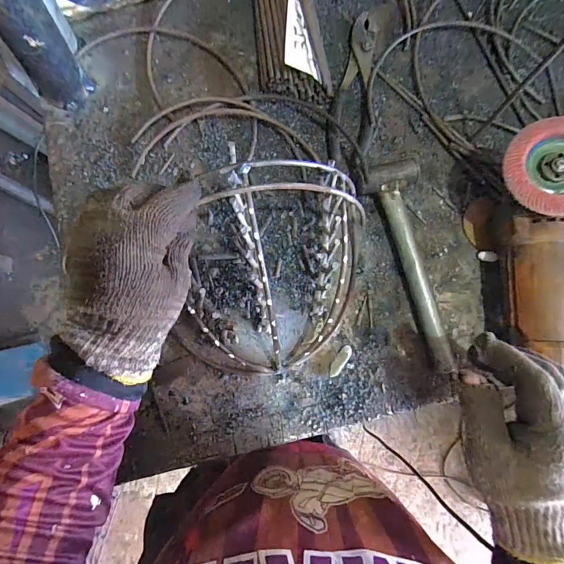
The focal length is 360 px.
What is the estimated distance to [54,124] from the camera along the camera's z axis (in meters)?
0.41

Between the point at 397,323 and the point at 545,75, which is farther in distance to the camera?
the point at 545,75

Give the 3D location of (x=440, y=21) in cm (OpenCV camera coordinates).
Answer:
(20.2, -33.1, 46.6)

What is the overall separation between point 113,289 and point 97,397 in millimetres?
79

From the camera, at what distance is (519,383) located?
258 millimetres

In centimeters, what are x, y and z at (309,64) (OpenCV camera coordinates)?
(3.2, -25.0, 42.1)

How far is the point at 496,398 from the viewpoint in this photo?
264 mm

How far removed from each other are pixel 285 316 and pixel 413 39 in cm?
38.2

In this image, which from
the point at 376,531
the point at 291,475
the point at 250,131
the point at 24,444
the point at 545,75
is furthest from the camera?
the point at 545,75

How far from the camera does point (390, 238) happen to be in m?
0.42

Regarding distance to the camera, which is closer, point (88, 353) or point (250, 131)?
point (88, 353)

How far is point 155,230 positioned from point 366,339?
25.7 centimetres

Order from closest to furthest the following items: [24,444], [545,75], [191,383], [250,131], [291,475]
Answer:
[24,444] < [291,475] < [191,383] < [250,131] < [545,75]

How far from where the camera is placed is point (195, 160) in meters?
0.42

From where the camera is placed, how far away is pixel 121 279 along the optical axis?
0.25 meters

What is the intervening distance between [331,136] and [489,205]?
0.674 feet

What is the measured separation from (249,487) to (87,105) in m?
0.44

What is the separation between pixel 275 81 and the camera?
42.2 cm

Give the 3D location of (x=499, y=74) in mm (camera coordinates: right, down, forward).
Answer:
(278, -265, 466)

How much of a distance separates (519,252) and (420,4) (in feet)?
1.13

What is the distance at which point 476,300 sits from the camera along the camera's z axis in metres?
0.42

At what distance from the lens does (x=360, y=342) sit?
0.40 m

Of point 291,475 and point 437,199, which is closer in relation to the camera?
point 291,475
